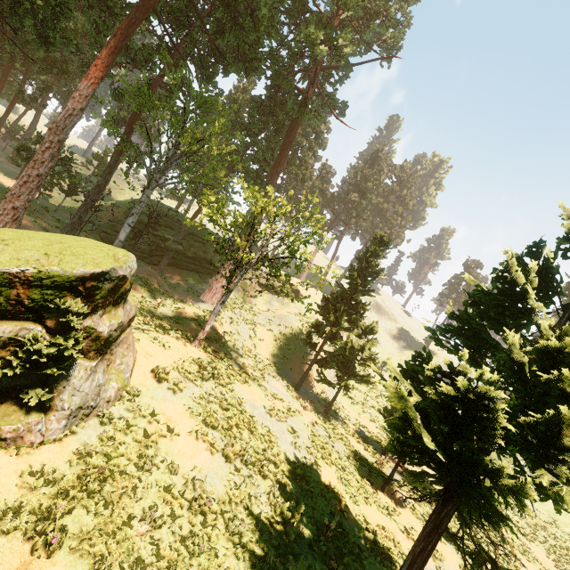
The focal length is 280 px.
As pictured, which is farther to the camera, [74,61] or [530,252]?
[74,61]

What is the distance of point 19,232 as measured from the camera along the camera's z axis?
23.8 feet

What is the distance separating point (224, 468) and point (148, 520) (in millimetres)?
3078

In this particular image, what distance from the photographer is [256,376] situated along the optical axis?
2073cm

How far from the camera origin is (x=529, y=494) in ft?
16.0

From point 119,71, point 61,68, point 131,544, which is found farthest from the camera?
point 119,71

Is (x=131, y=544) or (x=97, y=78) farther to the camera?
(x=97, y=78)

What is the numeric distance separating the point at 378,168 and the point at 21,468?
58945 millimetres

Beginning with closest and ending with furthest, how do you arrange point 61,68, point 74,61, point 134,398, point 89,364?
1. point 89,364
2. point 134,398
3. point 61,68
4. point 74,61

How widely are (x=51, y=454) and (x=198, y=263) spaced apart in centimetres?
3216

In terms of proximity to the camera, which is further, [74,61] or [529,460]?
[74,61]

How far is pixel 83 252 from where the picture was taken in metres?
7.54

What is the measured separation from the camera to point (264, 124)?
35.1m

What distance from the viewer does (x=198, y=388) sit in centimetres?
1228

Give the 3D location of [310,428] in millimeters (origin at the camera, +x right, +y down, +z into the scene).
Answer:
(1506, 8532, 16906)

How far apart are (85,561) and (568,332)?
450 inches

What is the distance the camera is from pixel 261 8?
59.6 feet

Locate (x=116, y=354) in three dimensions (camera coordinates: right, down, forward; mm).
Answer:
(-5876, 2403, 9922)

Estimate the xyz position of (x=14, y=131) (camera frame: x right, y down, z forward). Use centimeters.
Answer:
(-4416, -2510, 4656)

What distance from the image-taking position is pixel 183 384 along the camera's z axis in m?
11.7

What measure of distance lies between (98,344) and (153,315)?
9161 millimetres

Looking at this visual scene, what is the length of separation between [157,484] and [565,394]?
10.3 m

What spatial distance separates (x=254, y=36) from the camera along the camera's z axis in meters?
19.6
